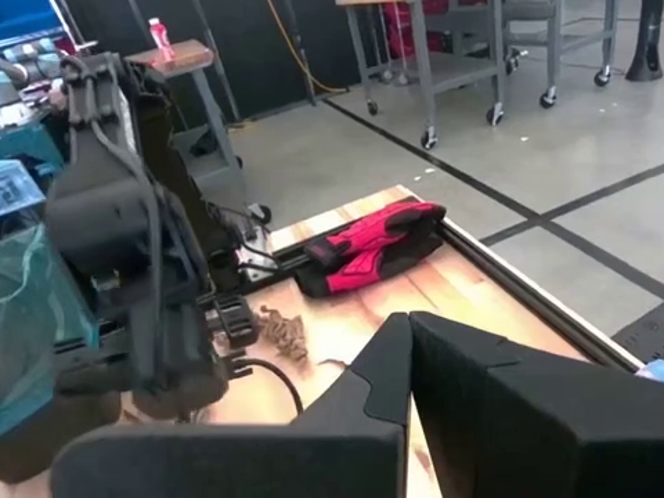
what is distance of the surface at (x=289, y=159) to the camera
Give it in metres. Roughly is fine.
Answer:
I'd say 3.71 m.
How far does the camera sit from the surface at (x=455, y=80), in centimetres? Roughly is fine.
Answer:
That's 319 cm.
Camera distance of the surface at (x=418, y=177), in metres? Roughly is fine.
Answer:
2.86 m from the camera.
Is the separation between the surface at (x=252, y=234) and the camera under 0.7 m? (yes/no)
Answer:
No
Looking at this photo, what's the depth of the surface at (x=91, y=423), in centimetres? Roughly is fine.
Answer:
Somewhere near 57 cm.
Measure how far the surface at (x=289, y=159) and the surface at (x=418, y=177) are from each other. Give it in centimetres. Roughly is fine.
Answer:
That's roughly 127 cm.
